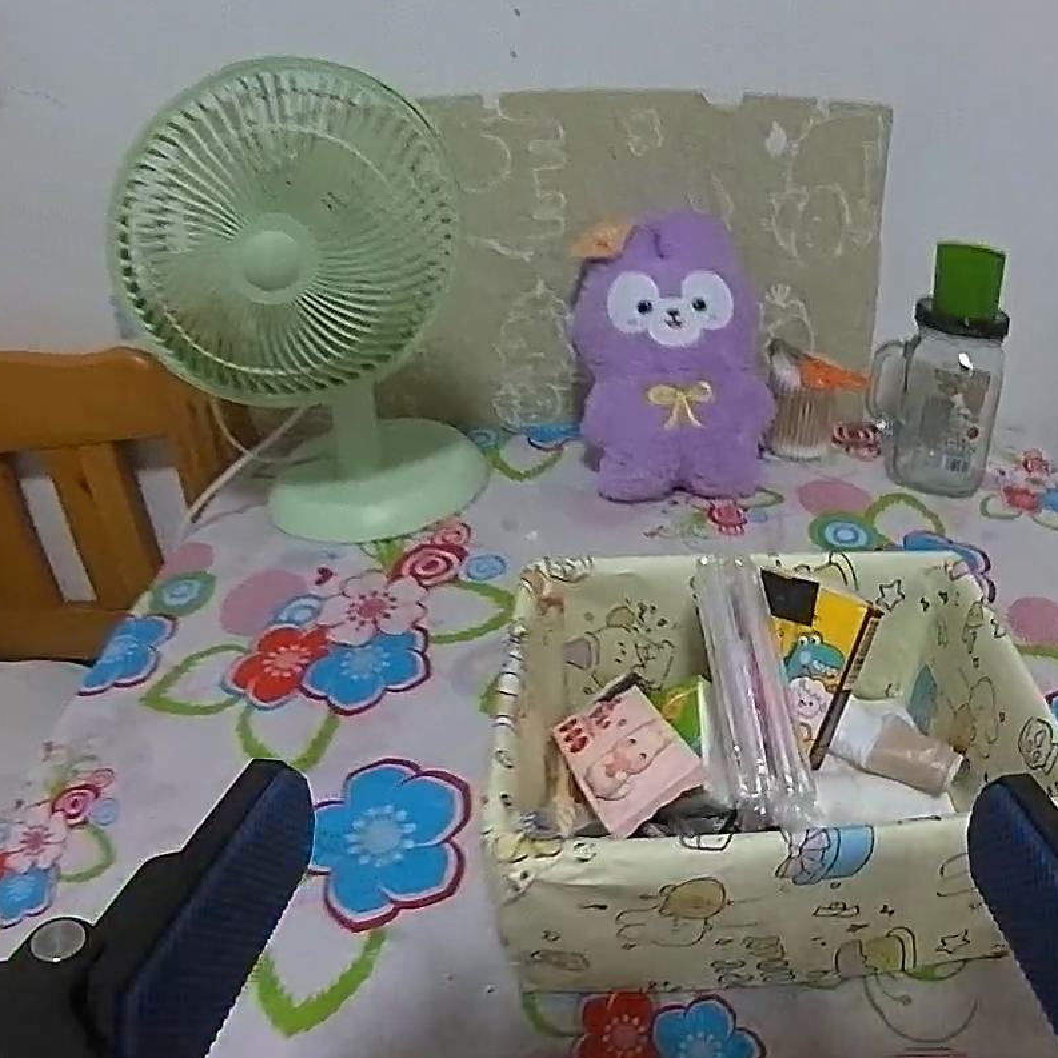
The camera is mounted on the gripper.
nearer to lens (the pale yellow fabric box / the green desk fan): the pale yellow fabric box
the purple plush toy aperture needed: 0.12 m
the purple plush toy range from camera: 0.57 m
